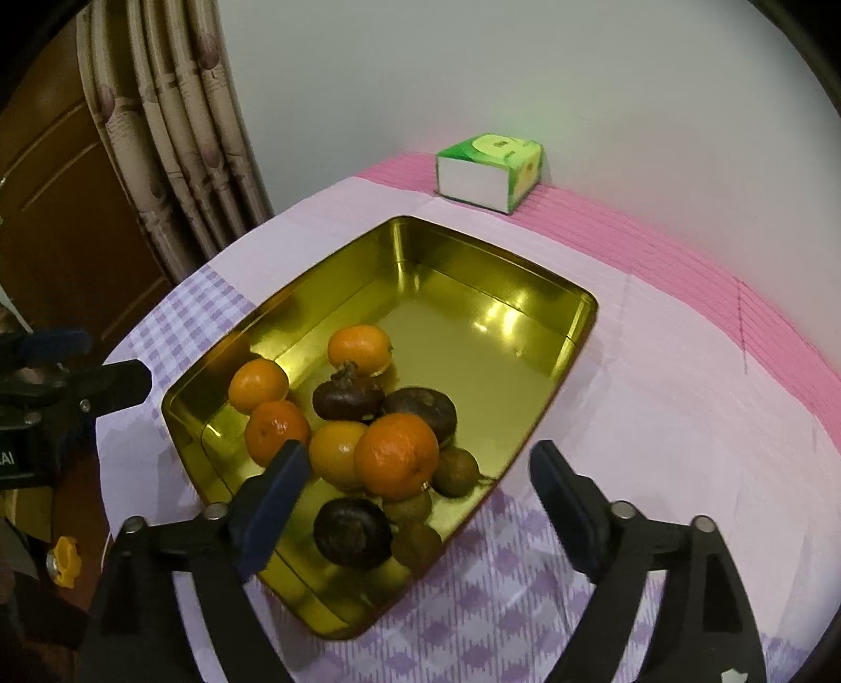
Q1. can you tell me if the gold metal tray at column 486, row 328 is down or up from the orange at column 395, row 456 in the picture?
A1. up

Q2. Is the tissue box at column 489, row 172 closer to the camera than the orange at column 395, row 456? Answer closer if so, farther if not.
A2. farther

Q3. Is the orange at column 395, row 456 too wide to fit between gripper fingers that open to 50 millimeters? Yes or no?
A3. no

Q4. Is the orange at column 395, row 456 farther from the camera than the gold metal tray at column 486, row 328? Answer farther if so, closer if not.
A4. closer

Q5. To bring the tissue box at column 489, row 172 over to the orange at column 395, row 456, does the robot need to move it down or up in the image?
A5. down

